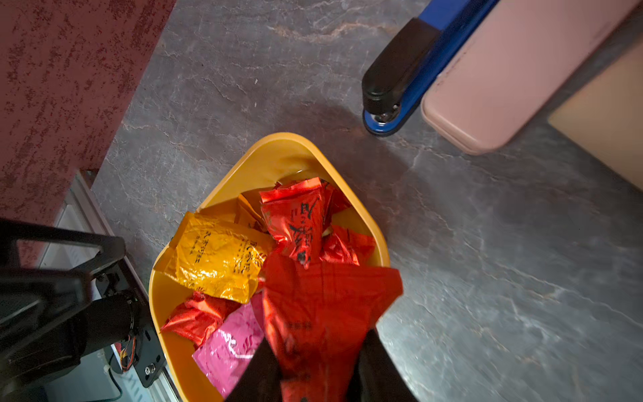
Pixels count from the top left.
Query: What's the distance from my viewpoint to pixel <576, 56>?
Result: 14.7 centimeters
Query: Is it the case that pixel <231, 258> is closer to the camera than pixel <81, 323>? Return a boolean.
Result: true
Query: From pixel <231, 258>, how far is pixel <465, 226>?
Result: 20.1 centimeters
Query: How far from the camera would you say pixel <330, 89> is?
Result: 24.9 centimeters
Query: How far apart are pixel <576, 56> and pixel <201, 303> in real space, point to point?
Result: 34.4 centimeters
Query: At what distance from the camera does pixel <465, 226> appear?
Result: 19.0 centimeters
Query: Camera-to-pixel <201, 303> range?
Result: 21.9 centimeters
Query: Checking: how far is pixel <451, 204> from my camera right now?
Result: 19.6 centimeters
